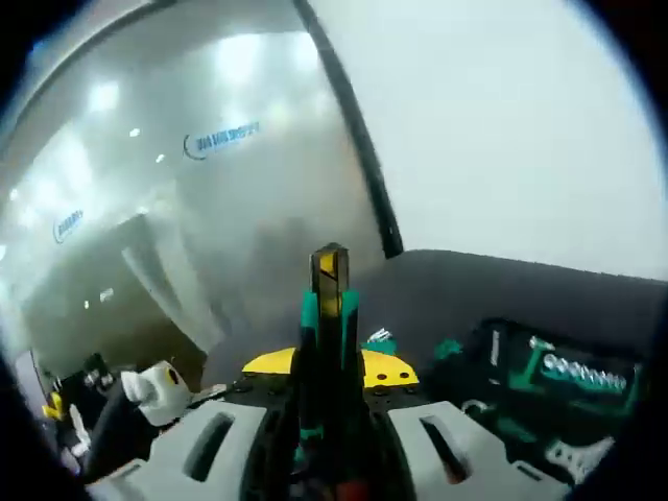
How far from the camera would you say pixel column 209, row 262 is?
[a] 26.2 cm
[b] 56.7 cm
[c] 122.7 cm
[b]
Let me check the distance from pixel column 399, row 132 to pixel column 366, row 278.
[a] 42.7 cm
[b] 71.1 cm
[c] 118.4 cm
[a]
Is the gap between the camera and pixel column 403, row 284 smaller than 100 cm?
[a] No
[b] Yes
[b]
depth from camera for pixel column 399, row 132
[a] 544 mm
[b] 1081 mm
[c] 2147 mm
[a]
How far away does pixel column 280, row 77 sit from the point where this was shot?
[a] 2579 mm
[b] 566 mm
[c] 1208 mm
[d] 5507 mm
[b]
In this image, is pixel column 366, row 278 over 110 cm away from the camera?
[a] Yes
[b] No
[b]
